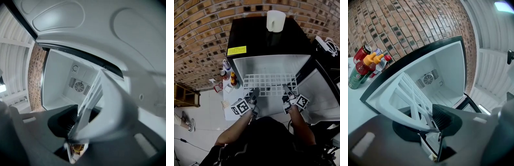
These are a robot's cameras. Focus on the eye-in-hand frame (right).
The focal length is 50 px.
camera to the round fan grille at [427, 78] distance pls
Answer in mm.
385 millimetres
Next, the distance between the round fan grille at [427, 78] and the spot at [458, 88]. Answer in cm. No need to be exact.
24 centimetres
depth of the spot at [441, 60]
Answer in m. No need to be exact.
0.31 metres
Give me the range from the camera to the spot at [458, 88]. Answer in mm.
344 millimetres
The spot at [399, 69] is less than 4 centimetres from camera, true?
no
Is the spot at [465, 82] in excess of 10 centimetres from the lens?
yes
